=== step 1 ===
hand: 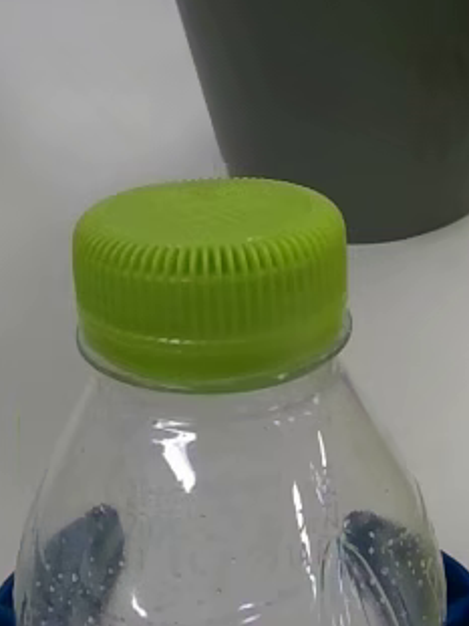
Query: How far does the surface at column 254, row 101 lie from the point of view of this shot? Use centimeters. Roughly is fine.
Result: 36
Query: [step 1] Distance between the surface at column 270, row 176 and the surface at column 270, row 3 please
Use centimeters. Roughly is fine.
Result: 10
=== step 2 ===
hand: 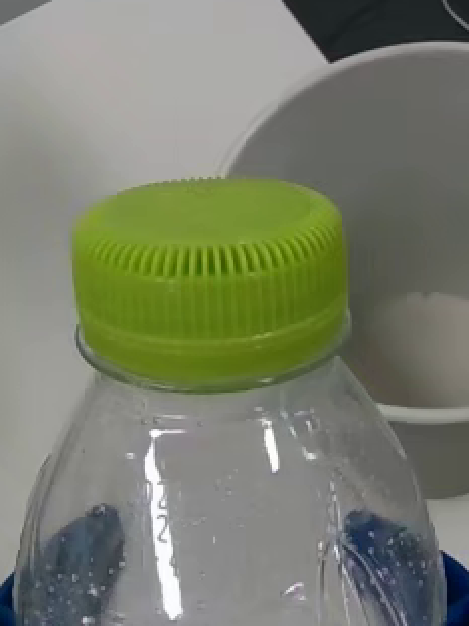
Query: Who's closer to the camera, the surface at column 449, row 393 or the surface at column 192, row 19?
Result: surface at column 449, row 393
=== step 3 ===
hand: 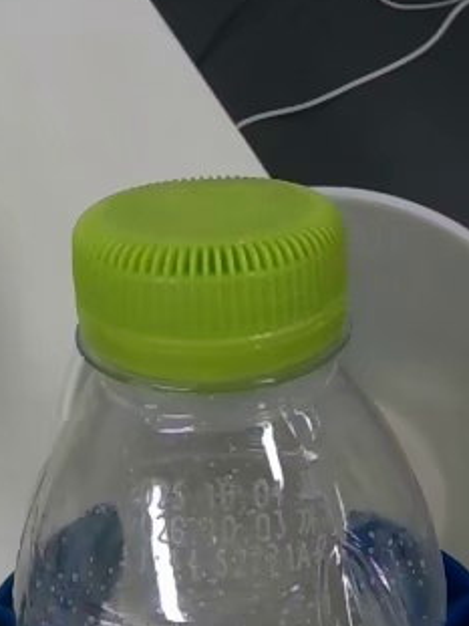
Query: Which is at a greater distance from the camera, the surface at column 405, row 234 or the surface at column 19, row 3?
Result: surface at column 19, row 3
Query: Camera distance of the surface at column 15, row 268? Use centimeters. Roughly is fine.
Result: 62
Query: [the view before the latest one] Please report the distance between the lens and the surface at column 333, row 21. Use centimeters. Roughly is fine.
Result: 177
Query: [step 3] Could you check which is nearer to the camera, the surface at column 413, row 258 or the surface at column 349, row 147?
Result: surface at column 413, row 258
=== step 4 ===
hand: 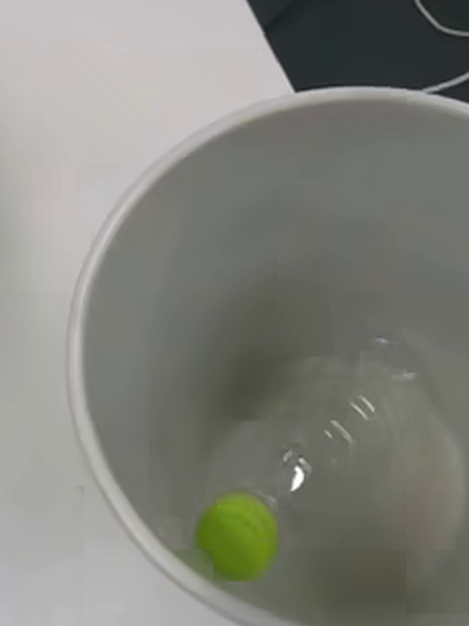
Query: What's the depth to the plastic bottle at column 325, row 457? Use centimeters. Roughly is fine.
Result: 48
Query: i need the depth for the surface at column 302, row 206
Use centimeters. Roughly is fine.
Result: 37
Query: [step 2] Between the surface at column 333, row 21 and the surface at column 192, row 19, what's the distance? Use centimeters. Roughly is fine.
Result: 108
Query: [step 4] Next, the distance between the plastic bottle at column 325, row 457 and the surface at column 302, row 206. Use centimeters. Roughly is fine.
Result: 18
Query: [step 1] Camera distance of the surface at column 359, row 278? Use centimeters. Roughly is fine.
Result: 39
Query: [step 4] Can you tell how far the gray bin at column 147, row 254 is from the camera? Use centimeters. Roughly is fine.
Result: 32
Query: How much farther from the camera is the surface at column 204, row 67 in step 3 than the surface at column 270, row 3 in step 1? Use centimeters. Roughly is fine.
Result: 128
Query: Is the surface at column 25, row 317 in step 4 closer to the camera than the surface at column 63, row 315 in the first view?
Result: No.
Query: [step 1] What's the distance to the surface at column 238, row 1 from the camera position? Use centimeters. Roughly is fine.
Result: 32
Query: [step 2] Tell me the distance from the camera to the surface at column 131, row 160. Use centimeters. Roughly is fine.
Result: 72
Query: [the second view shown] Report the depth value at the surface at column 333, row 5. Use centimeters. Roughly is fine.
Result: 179
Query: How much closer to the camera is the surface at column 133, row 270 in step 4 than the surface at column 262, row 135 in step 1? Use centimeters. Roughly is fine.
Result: 6
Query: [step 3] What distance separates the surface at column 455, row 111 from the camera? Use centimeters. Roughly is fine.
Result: 147
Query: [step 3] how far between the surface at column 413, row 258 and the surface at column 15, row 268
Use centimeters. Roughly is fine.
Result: 36
